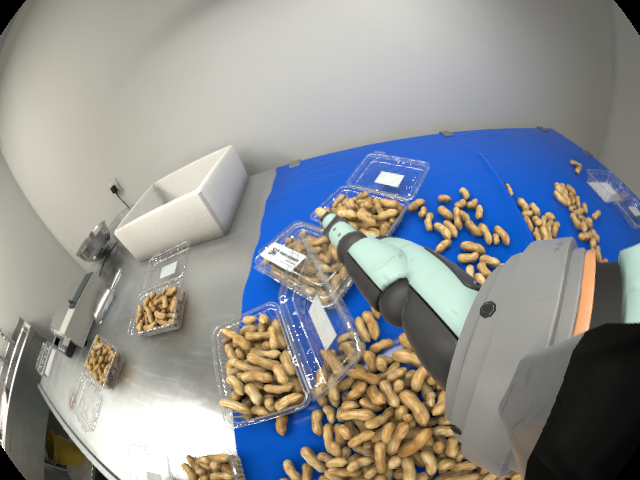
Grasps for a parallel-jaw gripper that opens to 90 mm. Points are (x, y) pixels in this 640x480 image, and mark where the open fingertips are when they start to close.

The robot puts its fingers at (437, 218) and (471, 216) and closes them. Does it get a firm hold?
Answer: Yes

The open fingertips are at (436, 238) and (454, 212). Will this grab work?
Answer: Yes

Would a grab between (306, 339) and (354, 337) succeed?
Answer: Yes

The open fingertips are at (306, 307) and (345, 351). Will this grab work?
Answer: Yes

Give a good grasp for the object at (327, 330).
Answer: [[309, 334], [340, 319]]

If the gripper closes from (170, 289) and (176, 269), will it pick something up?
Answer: No

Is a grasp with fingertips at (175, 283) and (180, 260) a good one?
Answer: Yes

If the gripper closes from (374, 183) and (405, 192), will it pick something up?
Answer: Yes

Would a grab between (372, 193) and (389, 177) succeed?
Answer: Yes

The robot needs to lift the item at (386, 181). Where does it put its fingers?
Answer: [[377, 184], [404, 190]]

